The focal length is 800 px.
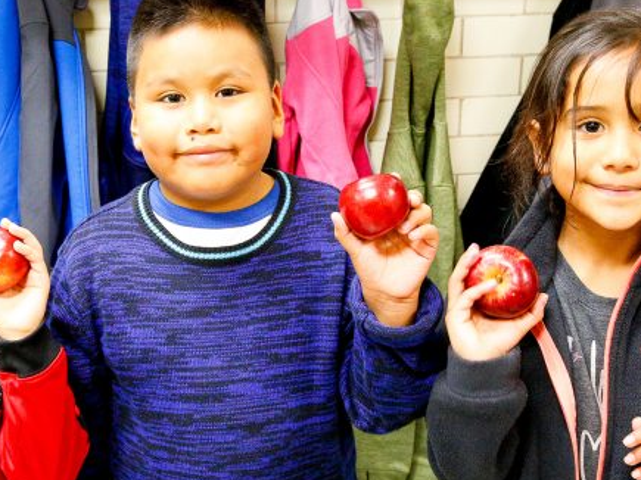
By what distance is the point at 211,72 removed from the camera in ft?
3.53

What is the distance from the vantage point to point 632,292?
1079mm

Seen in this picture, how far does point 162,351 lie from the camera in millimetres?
1103

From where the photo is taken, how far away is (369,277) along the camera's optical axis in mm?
993

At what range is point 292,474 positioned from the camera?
115cm

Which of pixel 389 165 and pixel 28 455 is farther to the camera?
pixel 389 165

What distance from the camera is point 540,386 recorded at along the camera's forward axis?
109 cm

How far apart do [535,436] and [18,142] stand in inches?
59.5

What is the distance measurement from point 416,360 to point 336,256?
0.21 m

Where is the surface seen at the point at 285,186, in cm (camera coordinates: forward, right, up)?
(119, -5, 8)

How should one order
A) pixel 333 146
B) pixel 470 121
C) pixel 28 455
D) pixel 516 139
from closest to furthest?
pixel 28 455, pixel 516 139, pixel 333 146, pixel 470 121

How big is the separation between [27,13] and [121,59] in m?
0.26

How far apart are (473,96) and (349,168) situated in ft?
2.12

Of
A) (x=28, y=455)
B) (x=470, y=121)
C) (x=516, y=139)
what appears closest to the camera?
(x=28, y=455)

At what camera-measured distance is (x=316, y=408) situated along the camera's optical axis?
3.76 feet

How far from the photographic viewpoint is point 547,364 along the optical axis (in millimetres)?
1070

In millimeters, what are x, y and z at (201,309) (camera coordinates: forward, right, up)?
(1101, -167, -98)

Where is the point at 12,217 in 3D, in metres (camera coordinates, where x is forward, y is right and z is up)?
(2.04, -0.81, 0.06)

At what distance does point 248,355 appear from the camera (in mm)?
1107

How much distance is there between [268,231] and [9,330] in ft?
1.23

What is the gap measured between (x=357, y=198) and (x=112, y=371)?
1.53 feet

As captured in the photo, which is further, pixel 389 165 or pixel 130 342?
pixel 389 165

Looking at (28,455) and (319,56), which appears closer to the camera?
(28,455)
